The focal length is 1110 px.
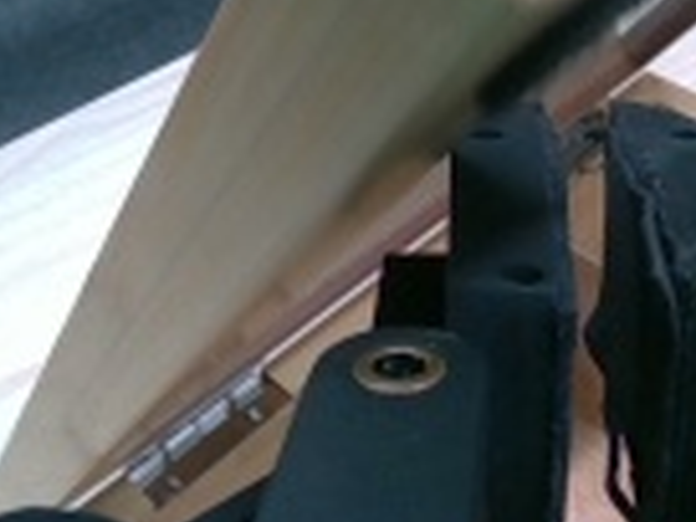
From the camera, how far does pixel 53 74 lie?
1.573 metres

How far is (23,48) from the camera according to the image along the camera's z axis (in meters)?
1.621

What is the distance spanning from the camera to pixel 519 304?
76mm

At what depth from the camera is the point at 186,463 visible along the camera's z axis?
0.261 metres
